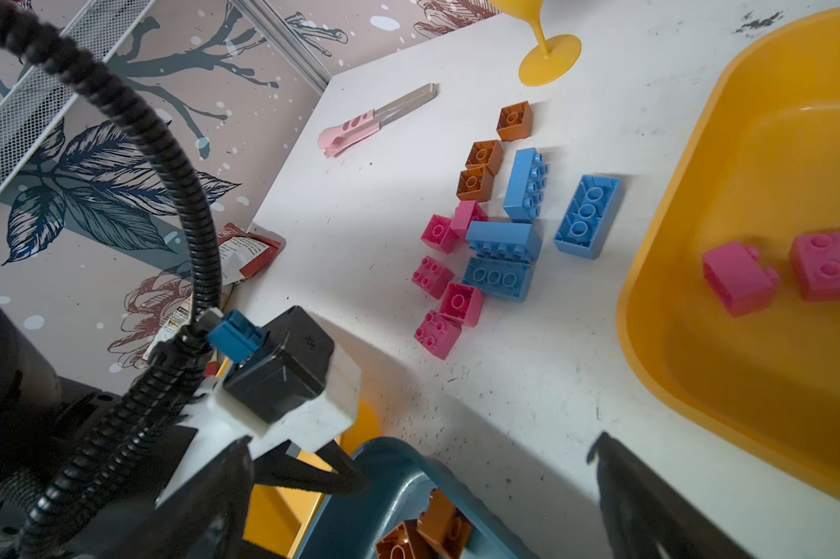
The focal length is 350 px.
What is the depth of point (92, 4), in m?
0.556
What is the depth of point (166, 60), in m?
0.667
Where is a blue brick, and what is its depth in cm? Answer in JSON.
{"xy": [592, 208], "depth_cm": 29.1}
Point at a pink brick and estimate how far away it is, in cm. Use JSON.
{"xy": [740, 281], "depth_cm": 20.1}
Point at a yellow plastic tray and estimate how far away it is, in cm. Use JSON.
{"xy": [798, 377], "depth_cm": 19.4}
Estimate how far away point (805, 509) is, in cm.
17.5
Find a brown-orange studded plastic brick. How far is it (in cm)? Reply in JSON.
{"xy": [401, 548], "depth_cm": 25.4}
